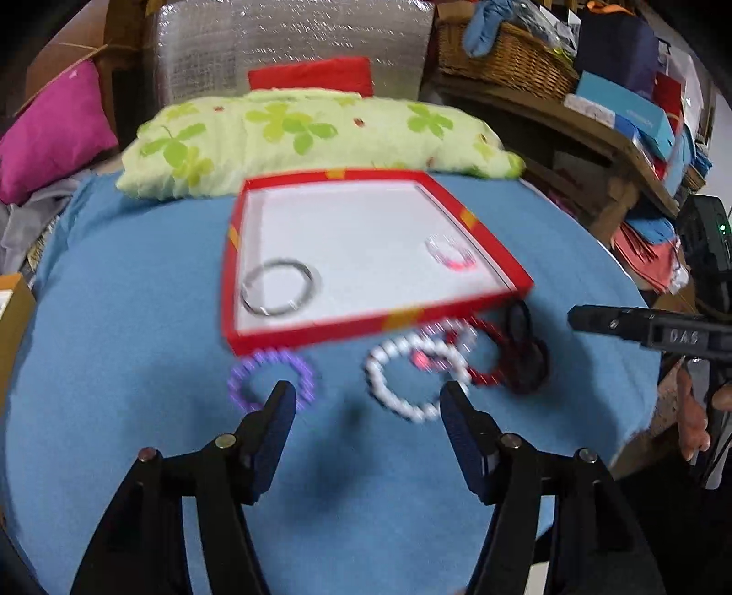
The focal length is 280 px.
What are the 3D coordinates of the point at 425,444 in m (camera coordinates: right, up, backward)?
(0.038, -0.083, -0.164)

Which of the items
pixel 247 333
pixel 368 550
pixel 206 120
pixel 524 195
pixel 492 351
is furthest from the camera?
pixel 524 195

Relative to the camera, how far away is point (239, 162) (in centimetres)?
34.1

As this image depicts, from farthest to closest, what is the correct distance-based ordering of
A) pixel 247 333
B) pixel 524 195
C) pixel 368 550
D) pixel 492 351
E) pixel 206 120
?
pixel 524 195 → pixel 206 120 → pixel 492 351 → pixel 247 333 → pixel 368 550

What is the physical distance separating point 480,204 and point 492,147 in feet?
0.71

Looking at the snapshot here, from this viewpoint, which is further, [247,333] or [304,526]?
[247,333]

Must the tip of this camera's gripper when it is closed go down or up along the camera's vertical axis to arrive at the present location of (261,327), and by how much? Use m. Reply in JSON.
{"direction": "up", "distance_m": 0.025}

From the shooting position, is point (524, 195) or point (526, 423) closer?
point (526, 423)

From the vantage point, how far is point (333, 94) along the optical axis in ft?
1.92

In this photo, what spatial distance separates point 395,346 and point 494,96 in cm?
84.5

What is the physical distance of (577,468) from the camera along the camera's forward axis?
0.06m

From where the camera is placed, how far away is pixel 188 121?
0.31m

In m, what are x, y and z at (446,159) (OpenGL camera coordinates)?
(0.146, 0.282, -0.442)

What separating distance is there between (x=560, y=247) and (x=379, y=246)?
0.31 metres

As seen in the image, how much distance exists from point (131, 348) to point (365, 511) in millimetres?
222

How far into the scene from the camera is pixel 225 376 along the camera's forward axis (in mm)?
178

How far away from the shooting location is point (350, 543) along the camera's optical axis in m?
0.12

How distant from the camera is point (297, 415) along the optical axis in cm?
16.8

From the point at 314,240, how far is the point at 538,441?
0.27m

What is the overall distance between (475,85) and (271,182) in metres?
0.76

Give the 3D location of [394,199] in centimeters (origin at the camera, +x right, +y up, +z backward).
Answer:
(3.8, 15.6, -35.9)

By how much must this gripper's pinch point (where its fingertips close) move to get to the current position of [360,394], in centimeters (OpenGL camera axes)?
(-0.3, -1.9, -5.3)

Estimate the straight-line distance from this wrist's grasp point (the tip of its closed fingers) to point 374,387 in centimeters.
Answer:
5.5

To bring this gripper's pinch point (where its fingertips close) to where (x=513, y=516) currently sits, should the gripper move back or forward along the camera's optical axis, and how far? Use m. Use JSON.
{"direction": "back", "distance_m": 0.086}

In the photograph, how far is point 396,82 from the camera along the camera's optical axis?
76.2 centimetres

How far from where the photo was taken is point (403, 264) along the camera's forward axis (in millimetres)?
267

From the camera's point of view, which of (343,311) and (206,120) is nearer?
(343,311)
